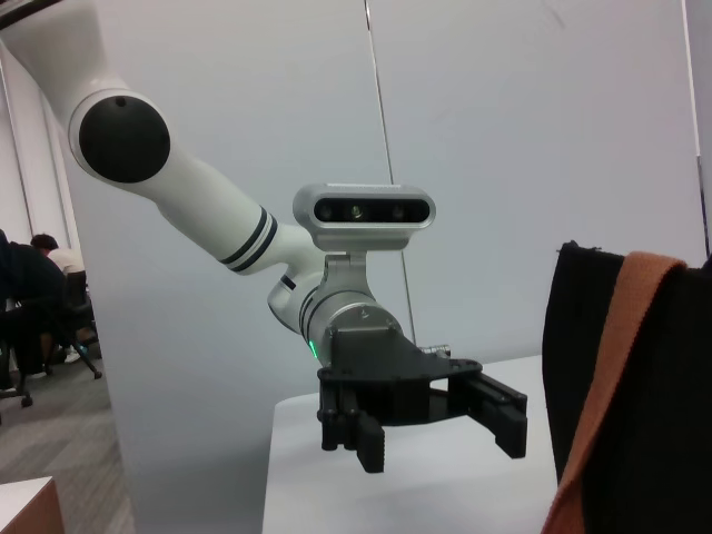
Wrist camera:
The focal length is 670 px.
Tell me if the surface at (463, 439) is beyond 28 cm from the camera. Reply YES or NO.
YES

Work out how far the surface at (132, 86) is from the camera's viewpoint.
approx. 84.1 cm

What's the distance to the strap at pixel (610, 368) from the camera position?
approx. 30.6 cm

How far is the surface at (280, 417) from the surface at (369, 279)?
approx. 21.7 cm

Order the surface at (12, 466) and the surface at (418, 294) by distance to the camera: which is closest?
the surface at (418, 294)

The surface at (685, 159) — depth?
approx. 92.0 cm

